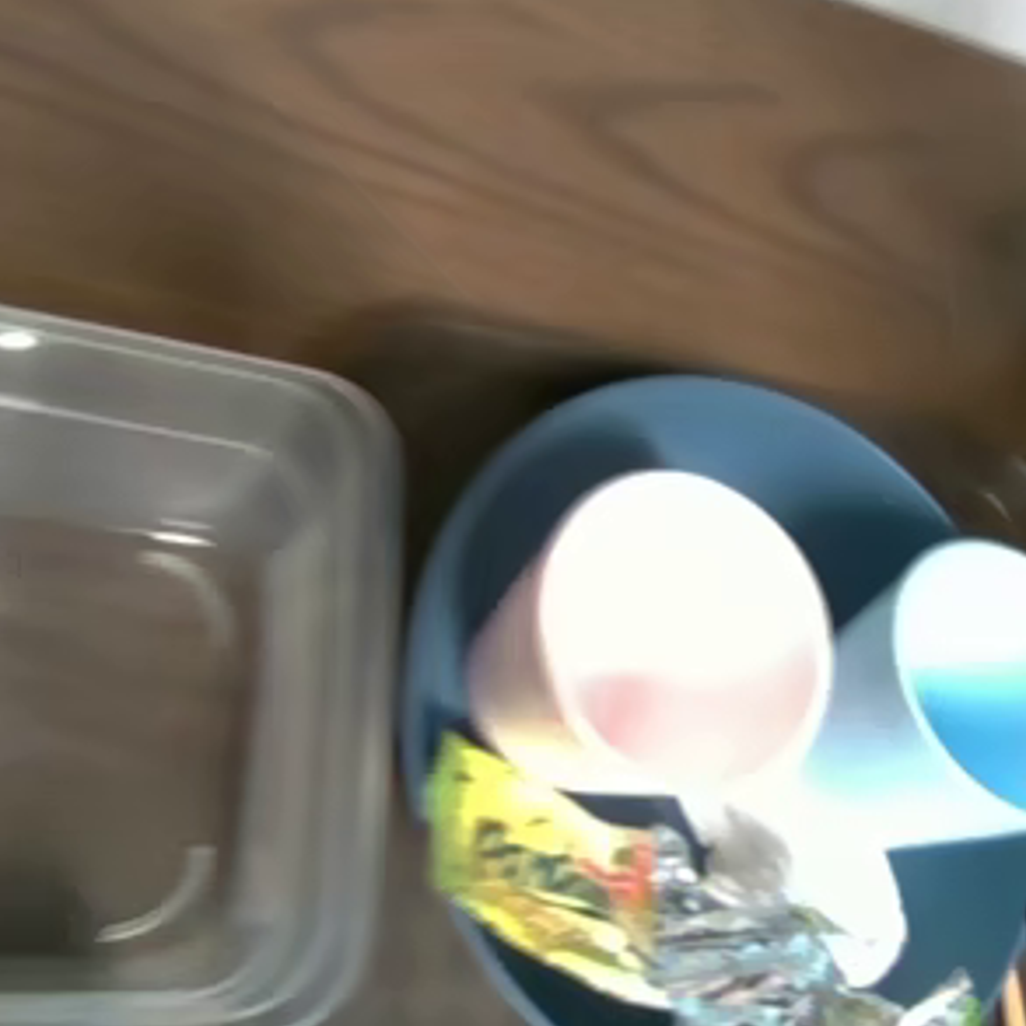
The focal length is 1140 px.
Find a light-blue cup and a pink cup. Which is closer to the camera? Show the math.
Light-blue cup: at (943, 653), depth: about 32.4 cm
Pink cup: at (649, 663), depth: about 27.0 cm
Comparison: 27.0 < 32.4
Closer to the camera: pink cup
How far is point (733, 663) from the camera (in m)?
0.272
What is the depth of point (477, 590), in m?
0.310
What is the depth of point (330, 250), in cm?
36.5
